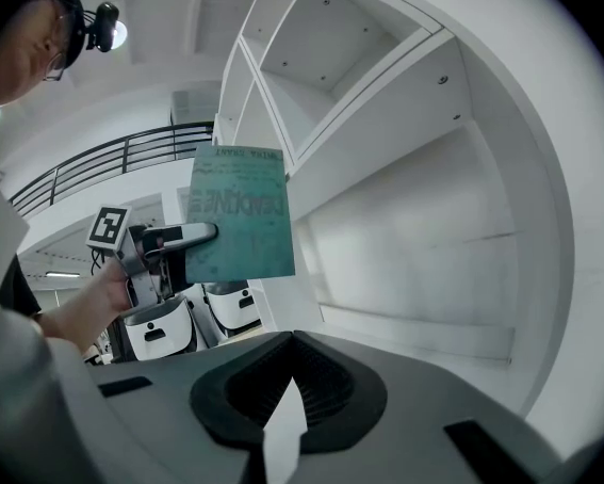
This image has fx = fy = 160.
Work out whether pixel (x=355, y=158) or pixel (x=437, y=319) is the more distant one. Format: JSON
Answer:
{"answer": "pixel (x=437, y=319)"}
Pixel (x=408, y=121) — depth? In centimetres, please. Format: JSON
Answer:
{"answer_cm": 18.9}
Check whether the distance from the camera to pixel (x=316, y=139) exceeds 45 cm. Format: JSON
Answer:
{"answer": false}
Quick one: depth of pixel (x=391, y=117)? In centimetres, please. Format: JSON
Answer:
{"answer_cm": 17.9}
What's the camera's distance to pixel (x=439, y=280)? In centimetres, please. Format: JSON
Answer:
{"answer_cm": 33.1}
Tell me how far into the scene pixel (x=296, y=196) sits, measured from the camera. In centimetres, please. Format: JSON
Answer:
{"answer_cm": 42.5}
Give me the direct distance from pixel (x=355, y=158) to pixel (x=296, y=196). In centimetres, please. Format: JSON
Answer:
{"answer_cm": 18.4}
